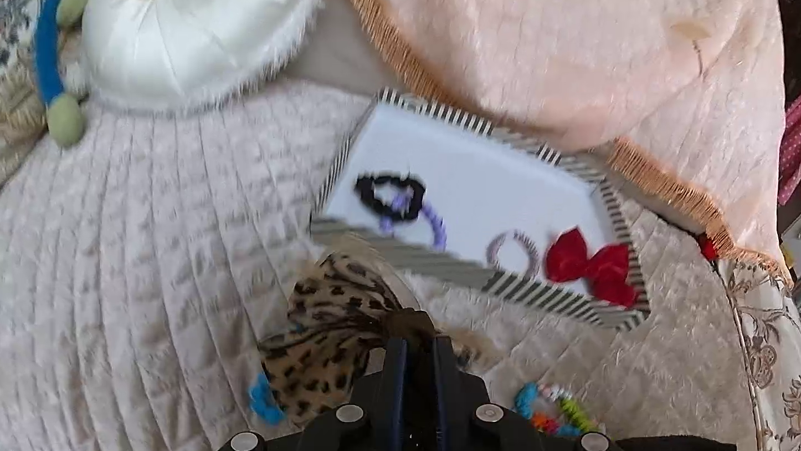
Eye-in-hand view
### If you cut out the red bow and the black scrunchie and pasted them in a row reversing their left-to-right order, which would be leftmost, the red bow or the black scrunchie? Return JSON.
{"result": "the red bow"}

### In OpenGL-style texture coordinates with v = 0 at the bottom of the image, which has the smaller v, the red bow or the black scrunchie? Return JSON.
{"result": "the red bow"}

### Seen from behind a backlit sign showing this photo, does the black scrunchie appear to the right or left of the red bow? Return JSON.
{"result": "right"}

